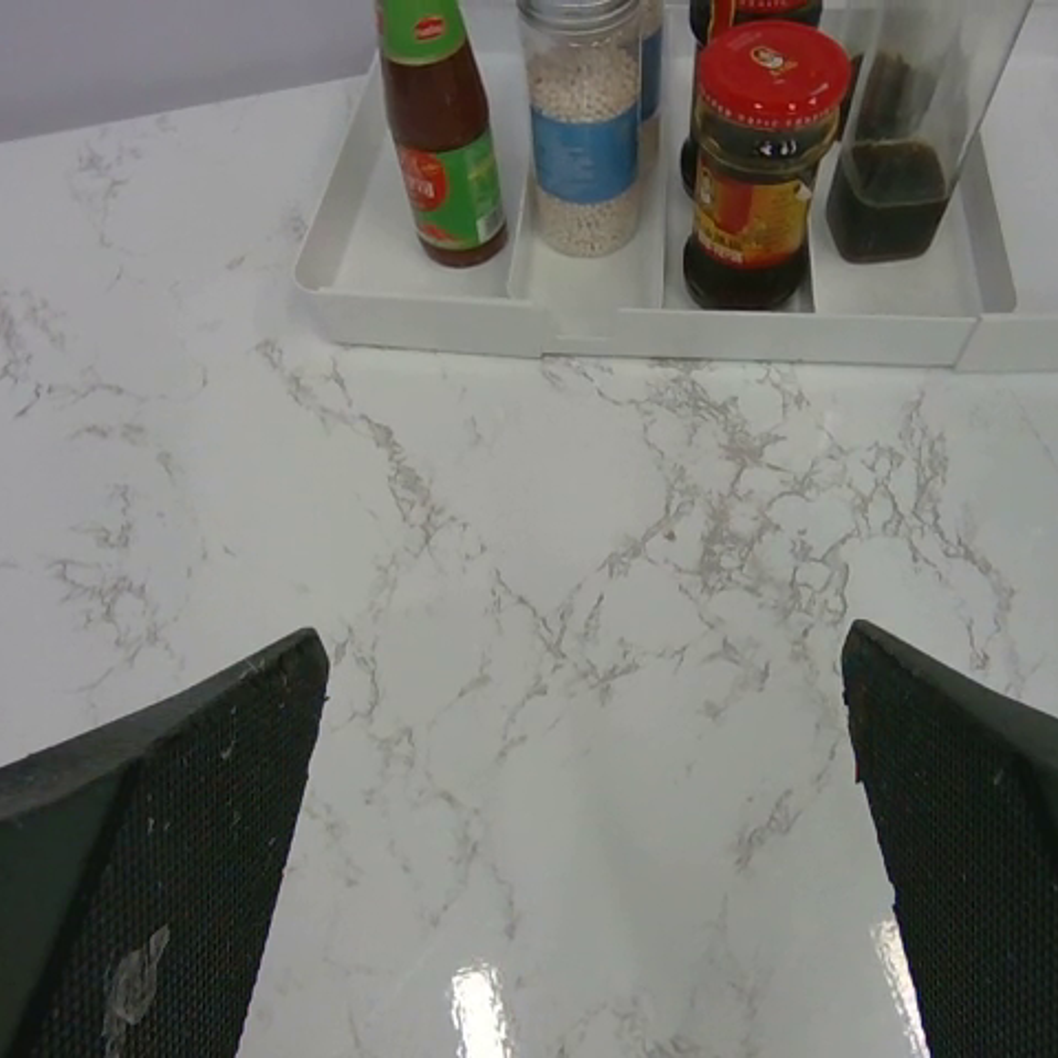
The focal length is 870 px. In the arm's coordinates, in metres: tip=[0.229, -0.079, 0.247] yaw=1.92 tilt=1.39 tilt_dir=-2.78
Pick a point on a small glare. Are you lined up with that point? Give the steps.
Small glare: pixel (477, 1001)
Spot straight below the gripper: (611, 856)
Gap right in the picture ≈ -0.053 m
Gap up in the picture ≈ -0.054 m
Picture right, in the arm's axes = (cos(yaw), sin(yaw)) = (cos(1.92), sin(1.92)) = (-0.342, 0.940)
Picture up, in the arm's axes = (-sin(yaw), cos(yaw)) = (-0.940, -0.342)
Move = gap right × picture right + gap up × picture up = -0.053 × (-0.342, 0.940) + (-0.054) × (-0.940, -0.342) = (0.069, -0.031) m
New position = tip + move = (0.229, -0.079) + (0.069, -0.031) = (0.298, -0.110) m
Length of the move = √(0.069² + (-0.031)²) = 0.076 m
Lined up (within 0.02 m)? 0.076 ≥ 0.02, so no
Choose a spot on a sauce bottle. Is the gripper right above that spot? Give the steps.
Sauce bottle: pixel (437, 104)
Spot straight below the gripper: (611, 856)
Gap right in the picture ≈ -0.077 m
Gap up in the picture ≈ 0.328 m
Picture right, in the arm's axes = (cos(yaw), sin(yaw)) = (cos(1.92), sin(1.92)) = (-0.342, 0.940)
Picture up, in the arm's axes = (-sin(yaw), cos(yaw)) = (-0.940, -0.342)
Move = gap right × picture right + gap up × picture up = -0.077 × (-0.342, 0.940) + 0.328 × (-0.940, -0.342) = (-0.282, -0.185) m
New position = tip + move = (0.229, -0.079) + (-0.282, -0.185) = (-0.053, -0.264) m
Length of the move = √((-0.282)² + (-0.185)²) = 0.337 m
Lined up (within 0.02 m)? 0.337 ≥ 0.02, so no
